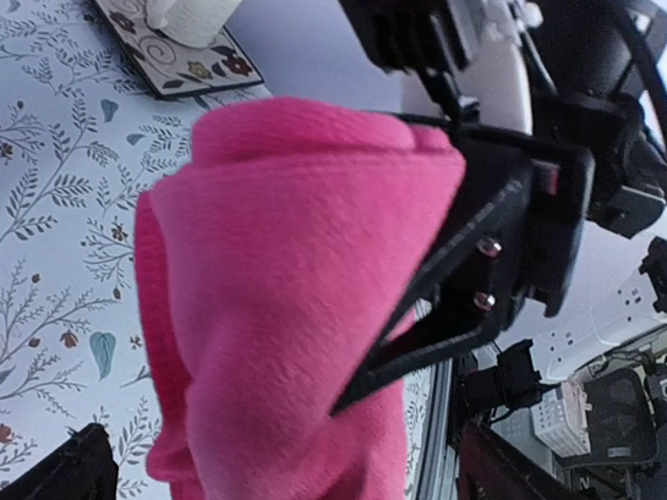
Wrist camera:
Own-frame vertical TCP shift toward the pink towel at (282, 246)	Up
L/R offset from the fingertips to the pink towel	0.001m left
